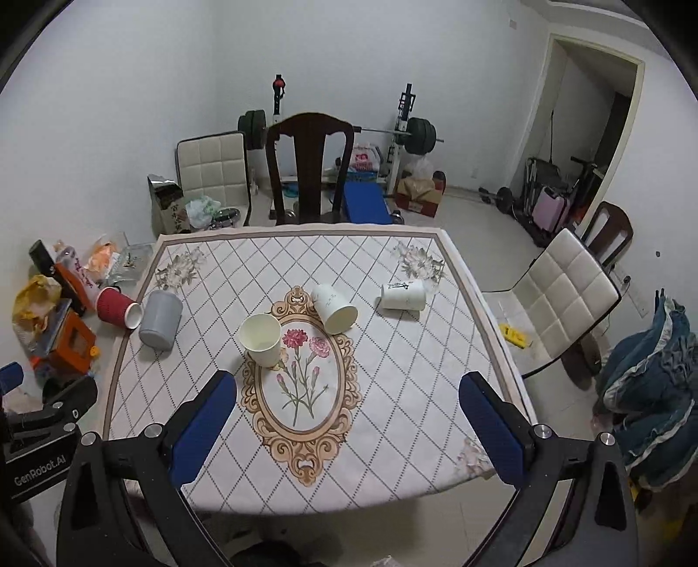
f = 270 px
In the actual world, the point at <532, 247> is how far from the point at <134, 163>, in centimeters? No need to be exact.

309cm

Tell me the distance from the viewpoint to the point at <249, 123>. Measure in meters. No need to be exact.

1.52m

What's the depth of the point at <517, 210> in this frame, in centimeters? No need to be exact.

249cm

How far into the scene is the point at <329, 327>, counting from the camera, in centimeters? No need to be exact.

51cm

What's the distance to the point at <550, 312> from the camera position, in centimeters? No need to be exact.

89cm

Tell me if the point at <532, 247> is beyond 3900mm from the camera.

No

